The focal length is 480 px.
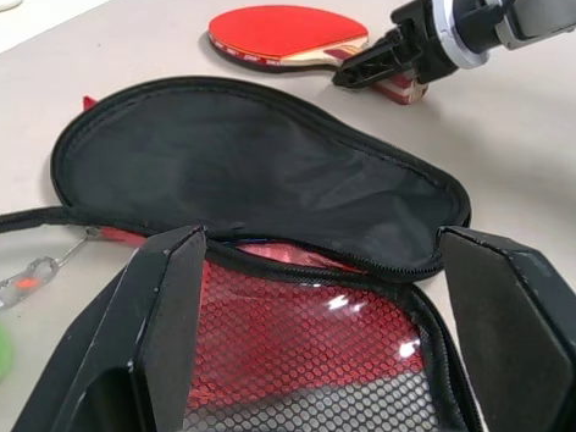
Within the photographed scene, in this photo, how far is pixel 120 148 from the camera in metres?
0.323

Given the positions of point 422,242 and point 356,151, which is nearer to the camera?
point 422,242

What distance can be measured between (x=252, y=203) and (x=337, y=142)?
92mm

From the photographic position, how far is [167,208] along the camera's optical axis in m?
0.279

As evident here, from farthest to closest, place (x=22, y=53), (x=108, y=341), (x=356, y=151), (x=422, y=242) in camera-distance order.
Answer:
(x=22, y=53) > (x=356, y=151) > (x=422, y=242) > (x=108, y=341)

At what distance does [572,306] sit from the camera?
0.067m

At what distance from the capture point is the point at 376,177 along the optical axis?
0.305m

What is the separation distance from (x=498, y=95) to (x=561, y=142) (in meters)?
0.075

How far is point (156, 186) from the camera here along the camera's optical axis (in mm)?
295

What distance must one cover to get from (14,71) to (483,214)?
0.430m

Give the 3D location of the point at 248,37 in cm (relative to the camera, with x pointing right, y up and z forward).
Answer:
(-4.0, 17.8, 47.3)

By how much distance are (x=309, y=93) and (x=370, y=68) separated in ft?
0.178

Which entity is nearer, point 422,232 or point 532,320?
point 532,320

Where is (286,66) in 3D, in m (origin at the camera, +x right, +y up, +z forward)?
(-0.002, 0.141, 0.450)

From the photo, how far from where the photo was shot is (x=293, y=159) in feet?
1.059

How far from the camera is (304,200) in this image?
28.5 cm

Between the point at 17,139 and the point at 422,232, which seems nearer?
the point at 422,232

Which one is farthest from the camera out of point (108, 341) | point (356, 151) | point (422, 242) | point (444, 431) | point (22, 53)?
point (22, 53)

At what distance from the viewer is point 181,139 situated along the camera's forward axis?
1.102 feet

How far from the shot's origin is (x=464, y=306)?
3.72 inches

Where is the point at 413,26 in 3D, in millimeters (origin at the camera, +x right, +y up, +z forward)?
(90, 138, 345)

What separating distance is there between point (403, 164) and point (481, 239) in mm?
234

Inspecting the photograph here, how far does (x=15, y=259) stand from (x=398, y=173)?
0.228 m
